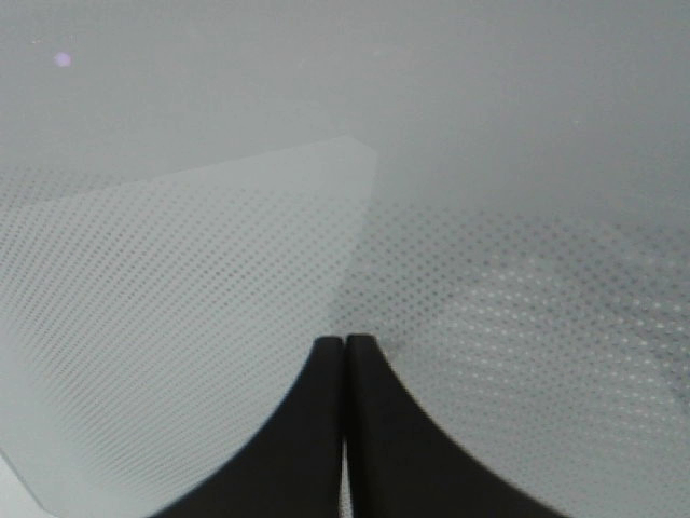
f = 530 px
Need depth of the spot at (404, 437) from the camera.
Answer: 7.7 centimeters
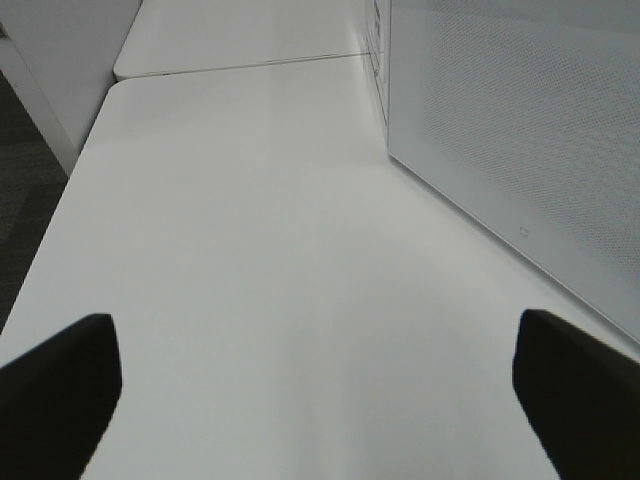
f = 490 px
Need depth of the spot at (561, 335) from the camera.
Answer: 10.3 centimeters
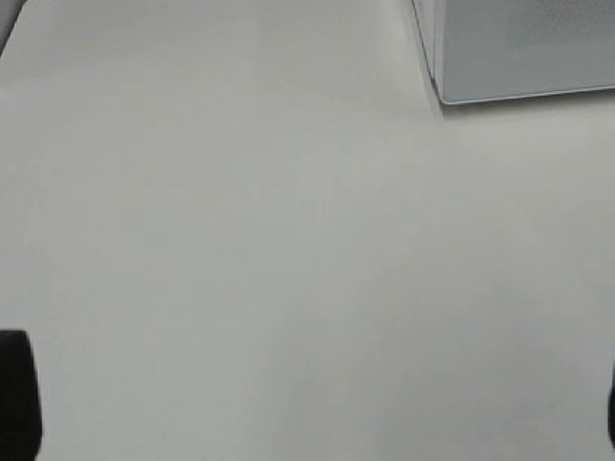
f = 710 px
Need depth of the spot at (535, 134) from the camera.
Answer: 49.6 centimeters
